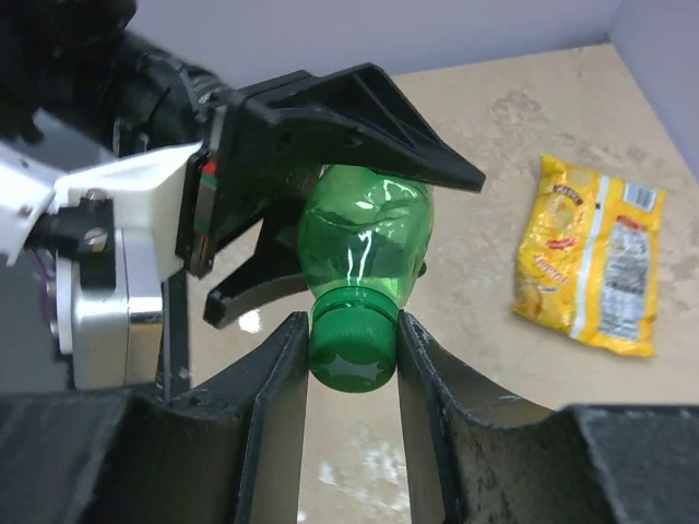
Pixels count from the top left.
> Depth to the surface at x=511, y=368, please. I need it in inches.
19.5 in
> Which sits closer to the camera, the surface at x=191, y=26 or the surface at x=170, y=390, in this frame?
the surface at x=170, y=390
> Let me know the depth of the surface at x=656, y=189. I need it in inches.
22.9 in
